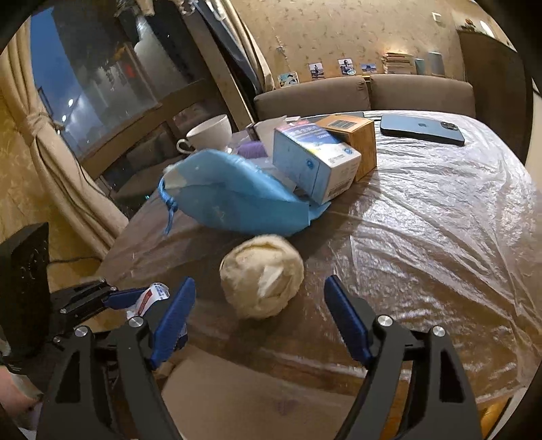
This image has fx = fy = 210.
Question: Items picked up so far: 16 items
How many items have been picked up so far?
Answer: So far, 16 items have been picked up.

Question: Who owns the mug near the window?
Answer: I can't tell who owns the mug from a photo.

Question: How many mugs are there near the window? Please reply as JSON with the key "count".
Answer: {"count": 1}

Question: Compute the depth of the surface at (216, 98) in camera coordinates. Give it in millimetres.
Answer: 1545 mm.

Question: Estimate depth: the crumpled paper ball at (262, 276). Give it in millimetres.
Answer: 111 mm.

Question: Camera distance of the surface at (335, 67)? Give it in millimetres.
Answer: 1303 mm.

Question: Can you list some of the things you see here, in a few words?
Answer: Table, crumpled ball, mug, boxes, blue item, curtains

